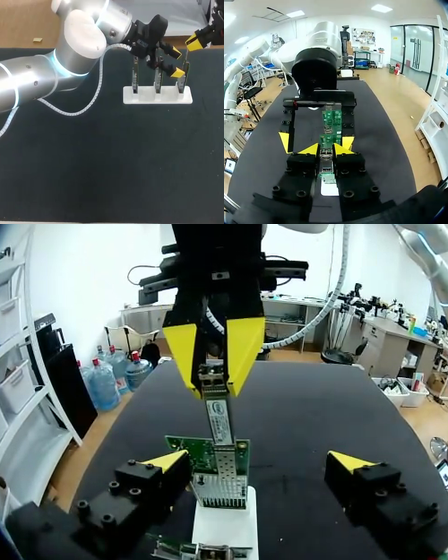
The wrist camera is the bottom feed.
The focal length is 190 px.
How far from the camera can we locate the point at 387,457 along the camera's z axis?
0.775 ft

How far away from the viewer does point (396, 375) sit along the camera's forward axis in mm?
1381

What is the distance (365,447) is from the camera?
10.59 inches

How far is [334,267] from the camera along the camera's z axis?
194.1 cm

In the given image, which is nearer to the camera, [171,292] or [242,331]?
[242,331]

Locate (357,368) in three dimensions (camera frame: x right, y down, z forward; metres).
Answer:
(0.444, -0.077, 0.512)

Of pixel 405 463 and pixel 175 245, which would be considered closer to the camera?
pixel 175 245

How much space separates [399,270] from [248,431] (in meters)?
3.54

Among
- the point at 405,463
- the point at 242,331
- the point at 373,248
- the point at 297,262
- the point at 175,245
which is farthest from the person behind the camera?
the point at 373,248

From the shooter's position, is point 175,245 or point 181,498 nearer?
point 175,245

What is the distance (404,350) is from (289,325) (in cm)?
163.8

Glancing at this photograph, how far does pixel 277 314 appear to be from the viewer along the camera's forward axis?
8.066ft

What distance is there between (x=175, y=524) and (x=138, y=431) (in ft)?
0.67

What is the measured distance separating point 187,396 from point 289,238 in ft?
9.02

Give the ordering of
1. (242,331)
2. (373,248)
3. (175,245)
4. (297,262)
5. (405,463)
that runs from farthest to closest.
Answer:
(373,248) > (405,463) > (175,245) > (297,262) > (242,331)

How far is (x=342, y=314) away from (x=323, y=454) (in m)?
2.31

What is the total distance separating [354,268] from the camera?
5.983 ft

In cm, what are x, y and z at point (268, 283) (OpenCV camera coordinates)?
(3.5, -9.1, 13.6)

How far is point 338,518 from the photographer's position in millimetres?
180

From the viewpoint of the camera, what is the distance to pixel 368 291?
1907 mm

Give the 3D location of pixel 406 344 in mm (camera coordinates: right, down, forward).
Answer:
(1808, -476, 1182)

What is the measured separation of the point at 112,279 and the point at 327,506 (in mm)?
2873

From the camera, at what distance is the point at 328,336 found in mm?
2212
